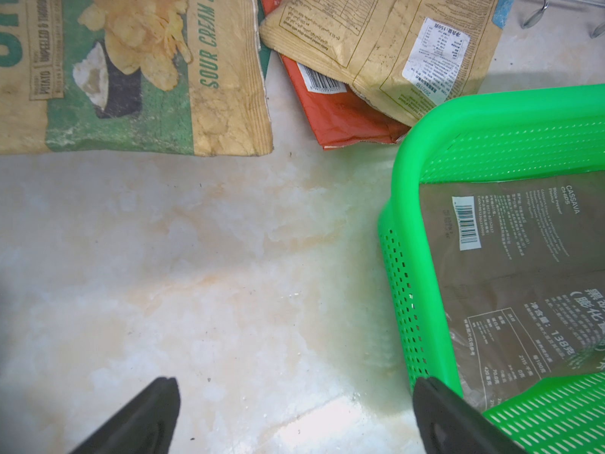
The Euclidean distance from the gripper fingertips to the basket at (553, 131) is 0.258 m.
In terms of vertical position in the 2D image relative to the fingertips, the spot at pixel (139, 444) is further down.
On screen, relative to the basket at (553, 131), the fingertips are lower.
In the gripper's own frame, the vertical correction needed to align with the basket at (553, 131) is 0.070 m up.
